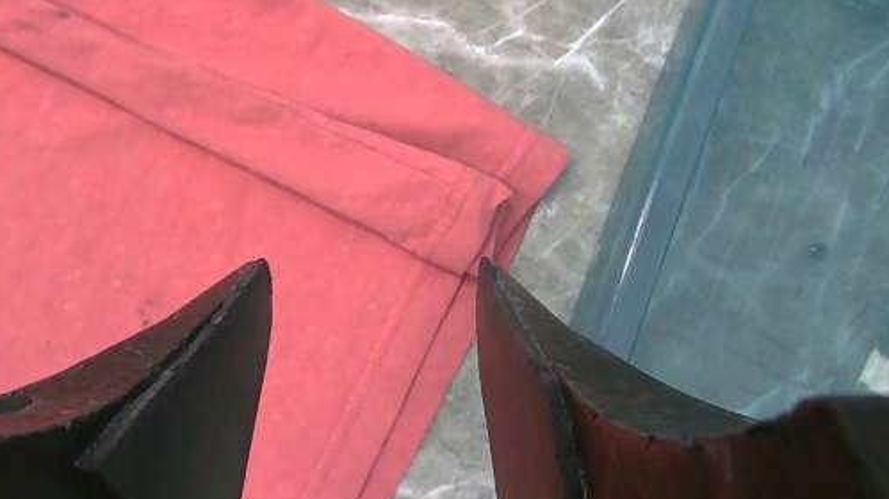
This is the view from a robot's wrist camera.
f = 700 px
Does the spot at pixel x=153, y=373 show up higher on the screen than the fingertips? No.
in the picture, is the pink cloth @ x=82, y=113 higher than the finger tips Yes.
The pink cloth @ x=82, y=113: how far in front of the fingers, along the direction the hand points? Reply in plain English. Estimated 10.9 cm.
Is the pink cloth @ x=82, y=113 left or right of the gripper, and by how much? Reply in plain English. Estimate: 11.3 cm left.
